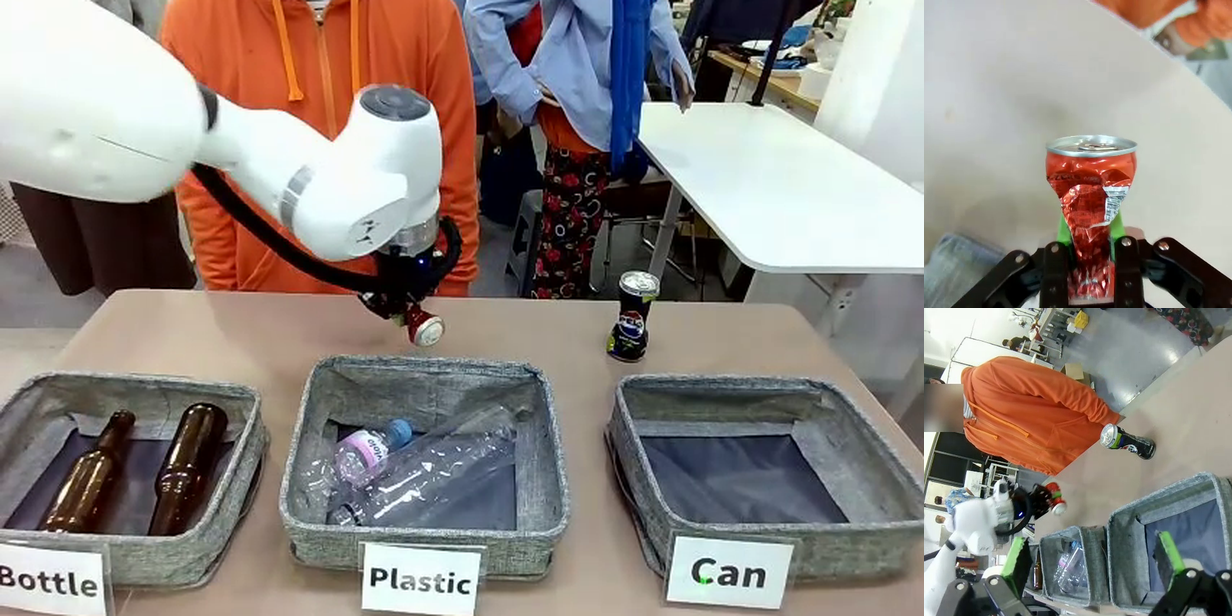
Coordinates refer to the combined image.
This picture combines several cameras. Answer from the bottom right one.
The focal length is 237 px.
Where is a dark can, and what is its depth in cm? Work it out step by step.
Location: (1126, 444)
Edge pixels: (1101, 432), (1153, 453)
Apparent size = √((1153 - 1101)² + (453 - 432)²) = 56 px
True size ≈ 14.0 cm
Distance from the camera = focal length × true size / apparent size = 237 × 14.0 / 56 = 59.2 cm
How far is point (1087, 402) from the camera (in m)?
0.904
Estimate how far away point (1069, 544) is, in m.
0.812
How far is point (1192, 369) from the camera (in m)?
0.497
